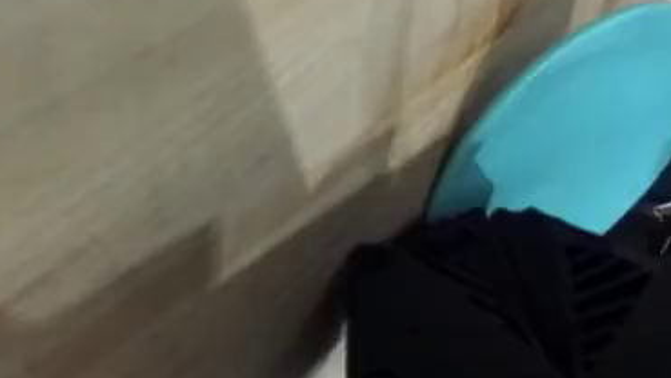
Camera-wise, the surface at (386,228) or the surface at (299,189), which is closer? Answer in JSON.
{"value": "surface at (299,189)"}
Camera-wise, the surface at (373,304) or the surface at (599,139), which is closer? Answer in JSON.
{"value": "surface at (373,304)"}
Camera-wise, the plate near (588,119) or the surface at (204,255), which is closer? Answer in JSON.
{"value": "surface at (204,255)"}
Camera-wise, the surface at (204,131) or the surface at (440,39), which is closer? Answer in JSON.
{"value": "surface at (204,131)"}
What's the 3D distance the surface at (373,304) to the plate near (588,119), in meters? Answer in JSON.
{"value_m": 0.105}
how far apart the surface at (204,255) and the surface at (386,228)
(Unit: meters) Answer in JSON.
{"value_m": 0.096}
Give an estimate of the distance between the surface at (599,139) and the surface at (299,189). (Unit: meters) Answer in JSON.
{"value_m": 0.131}
In the actual world, the surface at (204,131) is how far from the surface at (440,39), in meters? Answer in JSON.
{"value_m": 0.075}
